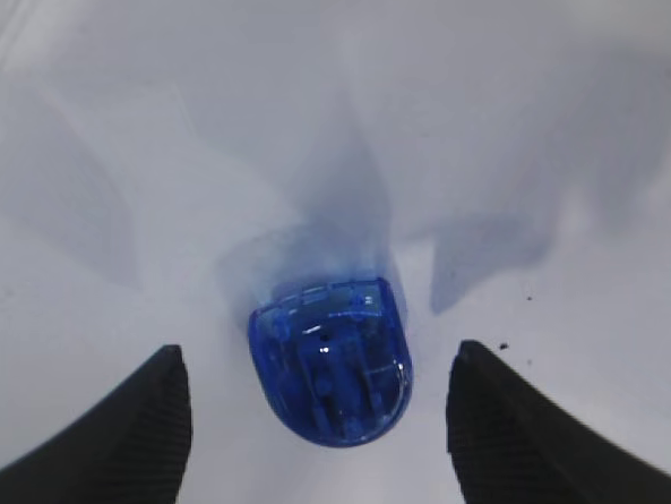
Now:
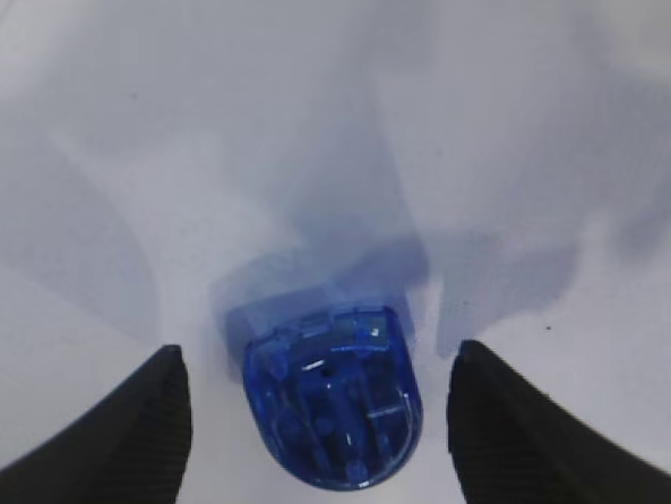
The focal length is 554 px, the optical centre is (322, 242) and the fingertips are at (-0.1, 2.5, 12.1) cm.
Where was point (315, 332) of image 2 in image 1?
[315, 300]
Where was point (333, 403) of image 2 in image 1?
[331, 365]
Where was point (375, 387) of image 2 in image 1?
[369, 350]
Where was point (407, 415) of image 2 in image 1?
[399, 375]
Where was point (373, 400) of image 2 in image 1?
[368, 361]
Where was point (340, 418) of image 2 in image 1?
[337, 379]
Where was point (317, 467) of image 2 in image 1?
[317, 425]
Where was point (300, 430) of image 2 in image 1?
[301, 391]
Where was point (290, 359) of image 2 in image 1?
[292, 324]
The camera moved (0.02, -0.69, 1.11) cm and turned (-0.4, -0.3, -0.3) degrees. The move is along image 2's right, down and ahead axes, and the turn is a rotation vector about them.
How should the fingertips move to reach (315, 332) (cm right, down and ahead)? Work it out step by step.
Match in image 1: (315, 300)
Lens distortion: small
Without the rotation = (315, 300) rotated by (0.4, 0.3, 0.3) degrees = (318, 296)
Parallax in y = 296 - 332 = -36 px
Pixels from centre = 296 - 242 = 54 px
Depth = (focal length * move down - pixels from centre * move ahead) / parallax = (554 * (-0.69) - 54 * 1.11) / (-36) = (-382.26 - 59.94) / (-36) = -442.2 / (-36) = 12.3 cm
Right of the camera = (x - centre x) * depth / focal length = (315 - 322) * 12.3 / 554 = -0.2 cm
Down from the camera = (y - centre y) * depth / focal length = (332 - 242) * 12.3 / 554 = 2.0 cm
Offset = (right, down, depth) - fingertips = (-0.2, 2.0, 12.3) - (-0.1, 2.5, 12.1) = (-0.1, -0.5, 0.2) cm
Would closing now pinch that exact spot? yes
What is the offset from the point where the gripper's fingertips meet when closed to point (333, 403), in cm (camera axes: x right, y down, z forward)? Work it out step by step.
Match in image 1: (331, 365)
Lens distortion: small
Without the rotation = (331, 365) rotated by (0.4, 0.3, 0.3) degrees = (333, 361)
Parallax in y = 361 - 403 = -42 px
Pixels from centre = 361 - 242 = 119 px
Depth = (focal length * move down - pixels from centre * move ahead) / parallax = (554 * (-0.69) - 119 * 1.11) / (-42) = (-382.26 - 132.09) / (-42) = -514.35 / (-42) = 12.2 cm
Right of the camera = (x - centre x) * depth / focal length = (333 - 322) * 12.2 / 554 = 0.2 cm
Down from the camera = (y - centre y) * depth / focal length = (403 - 242) * 12.2 / 554 = 3.5 cm
Offset = (right, down, depth) - fingertips = (0.2, 3.5, 12.2) - (-0.1, 2.5, 12.1) = (0.3, 1.0, 0.1) cm
Would closing now pinch that exact spot? yes
